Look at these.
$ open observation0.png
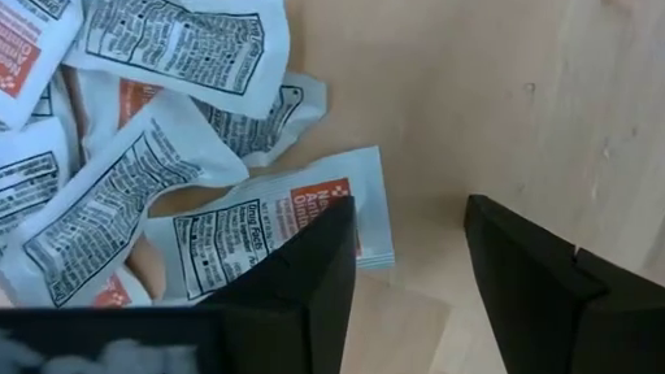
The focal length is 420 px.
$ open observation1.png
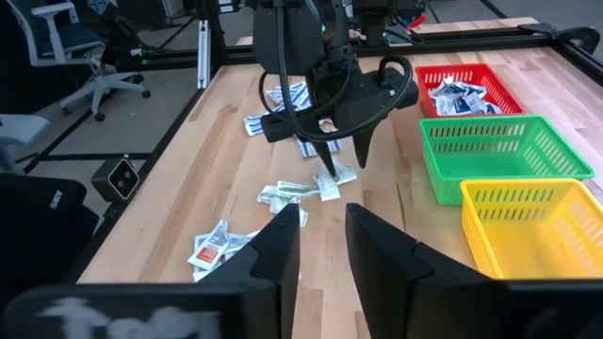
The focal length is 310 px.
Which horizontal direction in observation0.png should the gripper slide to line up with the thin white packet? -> left
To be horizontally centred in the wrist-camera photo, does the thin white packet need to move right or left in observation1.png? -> right
